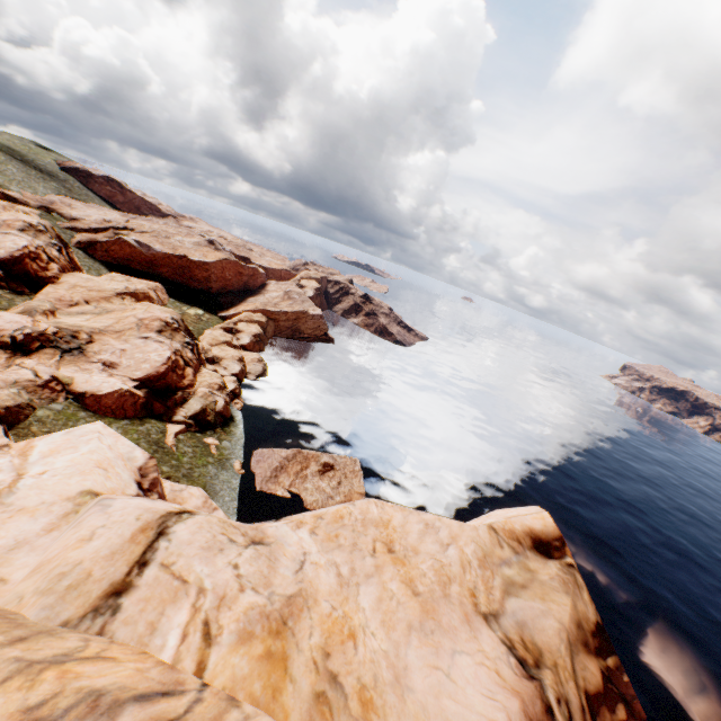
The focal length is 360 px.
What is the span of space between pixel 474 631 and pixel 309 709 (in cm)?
533

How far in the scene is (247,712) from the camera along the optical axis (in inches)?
182

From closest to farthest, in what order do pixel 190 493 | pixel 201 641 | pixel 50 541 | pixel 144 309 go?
pixel 201 641 → pixel 50 541 → pixel 190 493 → pixel 144 309

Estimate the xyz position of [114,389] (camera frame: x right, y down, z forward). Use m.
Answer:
(-24.15, 2.82, 35.38)

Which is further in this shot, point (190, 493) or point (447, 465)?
point (447, 465)

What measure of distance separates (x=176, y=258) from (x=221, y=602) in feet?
258

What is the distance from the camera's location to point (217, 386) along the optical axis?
4569 cm

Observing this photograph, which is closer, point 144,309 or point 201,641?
point 201,641

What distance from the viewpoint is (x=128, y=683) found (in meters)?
4.80

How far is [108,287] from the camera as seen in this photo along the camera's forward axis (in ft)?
174

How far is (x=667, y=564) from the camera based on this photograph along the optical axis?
51250 millimetres

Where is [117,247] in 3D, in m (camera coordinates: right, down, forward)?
(-44.24, -20.63, 65.69)

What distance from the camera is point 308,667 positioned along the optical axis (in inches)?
262

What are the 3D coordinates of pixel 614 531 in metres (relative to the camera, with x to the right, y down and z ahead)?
(38.47, 25.85, 54.59)

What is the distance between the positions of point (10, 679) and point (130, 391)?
37208 mm

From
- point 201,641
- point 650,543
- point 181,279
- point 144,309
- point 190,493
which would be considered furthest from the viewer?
point 181,279

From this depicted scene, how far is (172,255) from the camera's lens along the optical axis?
71812 mm

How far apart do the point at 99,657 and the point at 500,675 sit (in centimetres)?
862

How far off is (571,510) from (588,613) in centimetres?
5174

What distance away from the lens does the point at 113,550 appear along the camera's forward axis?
23.8 ft

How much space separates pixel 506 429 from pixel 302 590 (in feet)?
251

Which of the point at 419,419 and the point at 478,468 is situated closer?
the point at 478,468

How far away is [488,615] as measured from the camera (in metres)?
10.2
